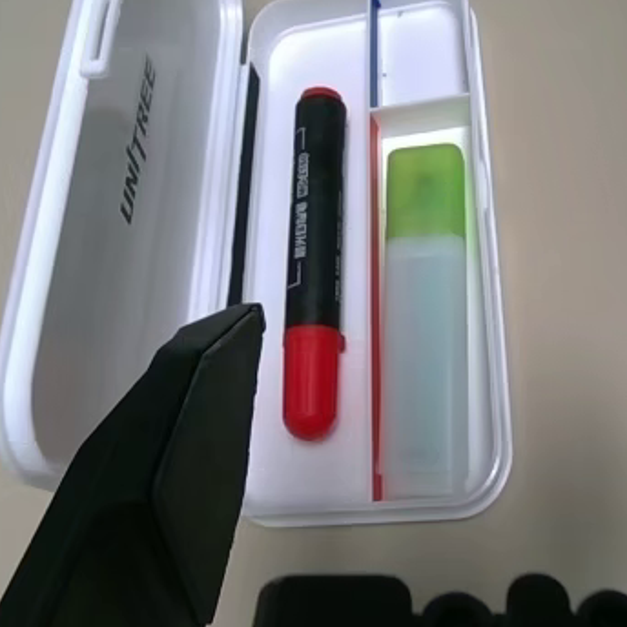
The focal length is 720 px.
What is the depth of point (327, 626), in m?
0.06
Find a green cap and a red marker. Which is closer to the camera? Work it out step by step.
Green cap: pixel (423, 175), depth ≈ 24.6 cm
Red marker: pixel (314, 341), depth ≈ 22.3 cm
Comparison: 22.3 < 24.6
Closer to the camera: red marker
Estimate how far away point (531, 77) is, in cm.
26.8
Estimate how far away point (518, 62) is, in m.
0.27
